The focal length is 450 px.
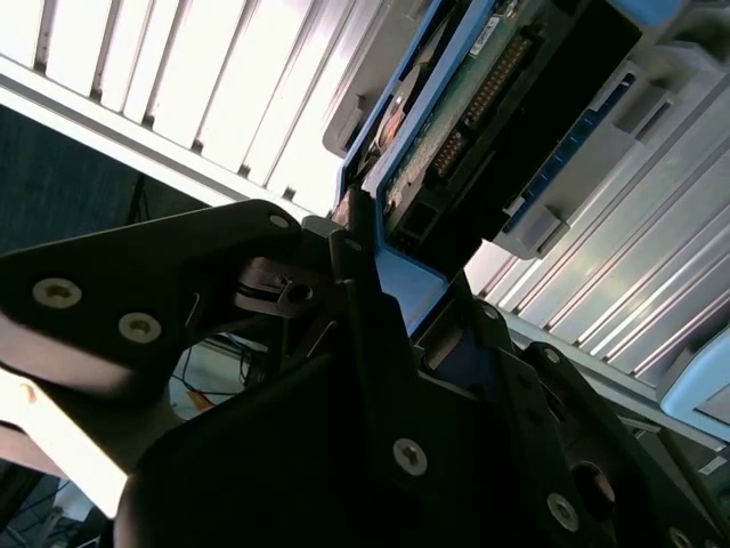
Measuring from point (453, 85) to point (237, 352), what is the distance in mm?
1322

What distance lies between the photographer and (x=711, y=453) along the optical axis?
5.940 feet

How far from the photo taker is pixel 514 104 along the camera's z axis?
11.5 cm

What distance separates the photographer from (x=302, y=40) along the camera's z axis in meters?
0.315

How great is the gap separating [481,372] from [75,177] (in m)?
1.438

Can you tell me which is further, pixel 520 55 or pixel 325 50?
pixel 325 50

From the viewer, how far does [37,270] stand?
0.071 m

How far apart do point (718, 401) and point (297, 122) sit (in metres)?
0.474

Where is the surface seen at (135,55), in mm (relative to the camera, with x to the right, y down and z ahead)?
(-164, -154, 321)

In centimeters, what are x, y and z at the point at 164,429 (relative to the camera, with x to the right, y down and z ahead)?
(-3.1, 2.5, 7.0)

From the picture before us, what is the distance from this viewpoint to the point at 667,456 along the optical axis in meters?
1.488

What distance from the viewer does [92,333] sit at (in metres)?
0.066

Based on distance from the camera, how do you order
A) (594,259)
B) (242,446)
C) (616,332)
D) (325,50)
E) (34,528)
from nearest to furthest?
(242,446) < (325,50) < (594,259) < (616,332) < (34,528)

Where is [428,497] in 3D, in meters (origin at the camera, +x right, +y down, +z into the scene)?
(0.009, 0.032, 0.063)

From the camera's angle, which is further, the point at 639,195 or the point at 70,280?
the point at 639,195

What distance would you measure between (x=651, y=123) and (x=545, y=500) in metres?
0.326

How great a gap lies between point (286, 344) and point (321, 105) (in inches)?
10.66

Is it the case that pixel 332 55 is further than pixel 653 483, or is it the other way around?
pixel 332 55

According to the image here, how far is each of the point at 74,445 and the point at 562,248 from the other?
0.396 m

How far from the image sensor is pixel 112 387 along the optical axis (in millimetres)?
66

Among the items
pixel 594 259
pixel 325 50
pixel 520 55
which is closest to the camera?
pixel 520 55

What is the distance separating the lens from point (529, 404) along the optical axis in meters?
0.090

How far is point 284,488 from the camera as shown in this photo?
0.061 m
